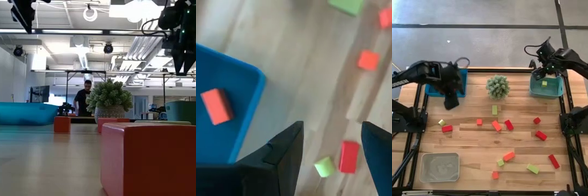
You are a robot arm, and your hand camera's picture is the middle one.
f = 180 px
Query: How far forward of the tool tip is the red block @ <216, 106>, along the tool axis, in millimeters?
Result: 193mm in the pointing direction.
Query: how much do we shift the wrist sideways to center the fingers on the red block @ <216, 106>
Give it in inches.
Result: Close to 7.7in left.
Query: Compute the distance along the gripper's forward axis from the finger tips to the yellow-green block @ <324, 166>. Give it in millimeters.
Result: 186mm from the fingertips.
